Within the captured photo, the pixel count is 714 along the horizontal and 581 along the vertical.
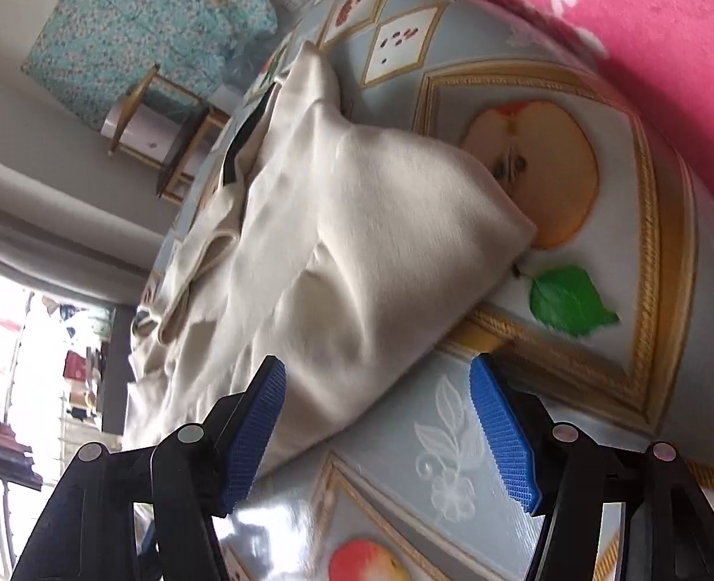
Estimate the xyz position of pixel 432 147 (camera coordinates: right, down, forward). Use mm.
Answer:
(25, -47, 111)

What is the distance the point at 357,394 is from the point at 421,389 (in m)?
0.024

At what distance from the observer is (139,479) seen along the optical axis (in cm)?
6.5

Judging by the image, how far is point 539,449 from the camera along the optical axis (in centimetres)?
6.8

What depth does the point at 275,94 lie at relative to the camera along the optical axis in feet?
0.961

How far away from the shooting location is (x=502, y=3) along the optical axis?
0.163m

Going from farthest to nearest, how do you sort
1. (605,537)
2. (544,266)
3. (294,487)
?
1. (294,487)
2. (544,266)
3. (605,537)

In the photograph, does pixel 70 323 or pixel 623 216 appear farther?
pixel 70 323

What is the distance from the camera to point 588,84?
0.105 meters

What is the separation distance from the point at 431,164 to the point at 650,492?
0.364 feet

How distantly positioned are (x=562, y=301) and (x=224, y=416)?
0.102m

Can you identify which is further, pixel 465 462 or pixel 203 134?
pixel 203 134

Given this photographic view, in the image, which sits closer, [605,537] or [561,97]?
[605,537]

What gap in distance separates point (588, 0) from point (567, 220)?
127 millimetres

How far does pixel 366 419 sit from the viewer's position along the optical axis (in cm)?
14.9

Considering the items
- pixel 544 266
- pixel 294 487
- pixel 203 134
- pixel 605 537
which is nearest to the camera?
pixel 605 537

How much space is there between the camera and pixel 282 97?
0.274 metres

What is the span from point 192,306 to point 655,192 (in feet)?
1.129

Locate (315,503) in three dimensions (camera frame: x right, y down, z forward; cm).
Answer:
(-2.2, 10.6, 15.7)

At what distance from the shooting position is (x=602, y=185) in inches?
3.70

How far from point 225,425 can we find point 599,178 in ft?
0.436

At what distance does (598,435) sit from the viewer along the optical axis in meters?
0.080

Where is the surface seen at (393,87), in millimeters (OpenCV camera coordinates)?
(20, -117, 185)
